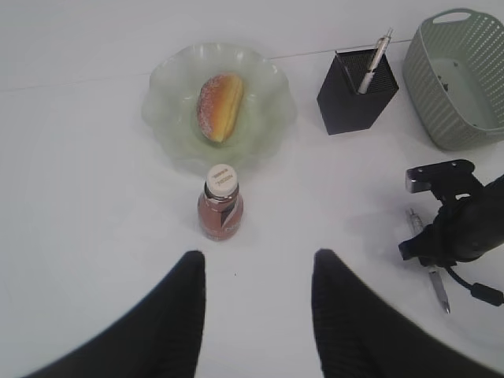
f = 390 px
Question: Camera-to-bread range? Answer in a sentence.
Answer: From the viewpoint of this photo, the bread is 55.3 centimetres away.

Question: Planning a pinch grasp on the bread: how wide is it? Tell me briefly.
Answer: The estimated width of the bread is 5.7 centimetres.

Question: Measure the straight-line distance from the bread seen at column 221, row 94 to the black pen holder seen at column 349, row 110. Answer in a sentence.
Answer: Between the bread seen at column 221, row 94 and the black pen holder seen at column 349, row 110, the distance is 18.2 centimetres.

